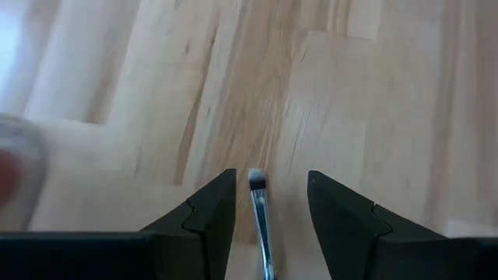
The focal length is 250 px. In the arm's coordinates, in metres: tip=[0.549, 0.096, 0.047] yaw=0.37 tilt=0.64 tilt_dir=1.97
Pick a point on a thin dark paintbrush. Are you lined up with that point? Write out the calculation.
Thin dark paintbrush: at (261, 232)
Where the gripper would land if lowered straight down: (271, 190)
Gap right in the picture ≈ -0.005 m
Gap up in the picture ≈ -0.021 m
Picture right, in the arm's axes = (cos(yaw), sin(yaw)) = (cos(0.37), sin(0.37)) = (0.932, 0.362)
Picture up, in the arm's axes = (-sin(yaw), cos(yaw)) = (-0.362, 0.932)
Move = gap right × picture right + gap up × picture up = -0.005 × (0.932, 0.362) + (-0.021) × (-0.362, 0.932) = (0.003, -0.021) m
Target = tip + move = (0.549, 0.096) + (0.003, -0.021) = (0.552, 0.075) m
Distance to move = √(0.003² + (-0.021)²) = 0.021 m
Lined up (within 0.02 m)? 0.021 ≥ 0.02, so no
